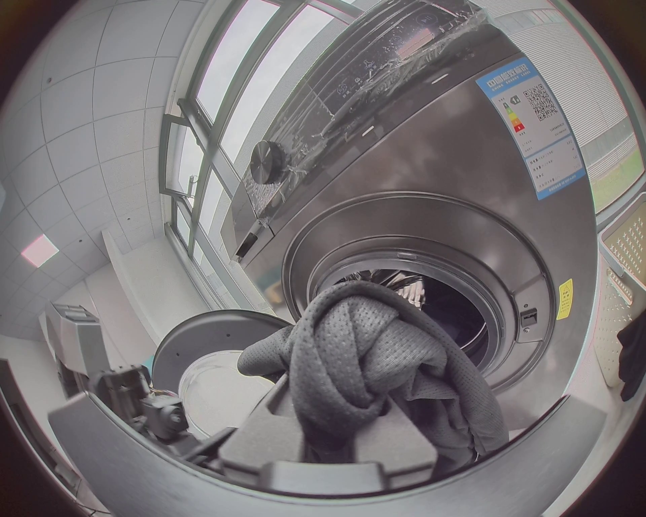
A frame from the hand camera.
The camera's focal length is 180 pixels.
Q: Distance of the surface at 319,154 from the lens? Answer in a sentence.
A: The distance from the camera to the surface at 319,154 comes out to 16.5 cm.
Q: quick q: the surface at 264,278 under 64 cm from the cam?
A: yes
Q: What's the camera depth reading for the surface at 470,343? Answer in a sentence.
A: The z-distance from the camera to the surface at 470,343 is 24.7 cm.
